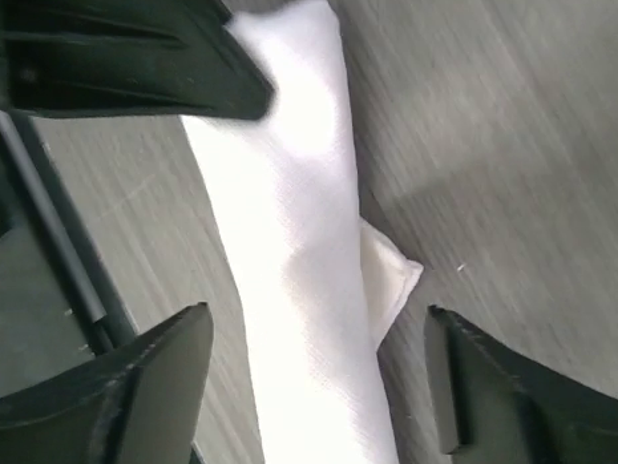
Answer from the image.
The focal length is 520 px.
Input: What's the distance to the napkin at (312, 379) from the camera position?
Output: approximately 19.8 cm
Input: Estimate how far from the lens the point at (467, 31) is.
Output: approximately 18.8 cm
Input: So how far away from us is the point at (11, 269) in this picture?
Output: approximately 31.2 cm
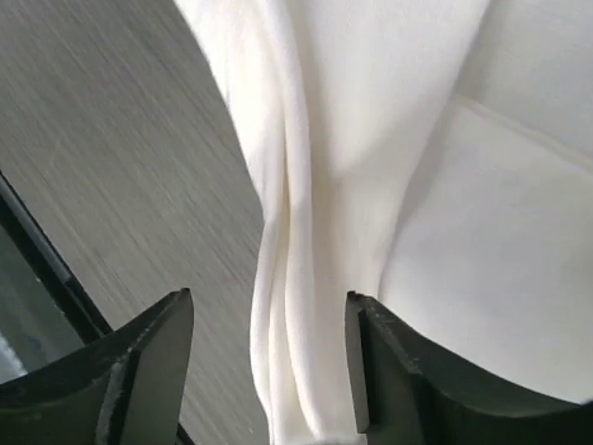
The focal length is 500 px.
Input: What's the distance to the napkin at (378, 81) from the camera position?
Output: approximately 16.6 cm
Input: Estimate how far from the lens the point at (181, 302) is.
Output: approximately 13.2 cm
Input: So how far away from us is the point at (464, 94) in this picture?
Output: approximately 15.3 cm
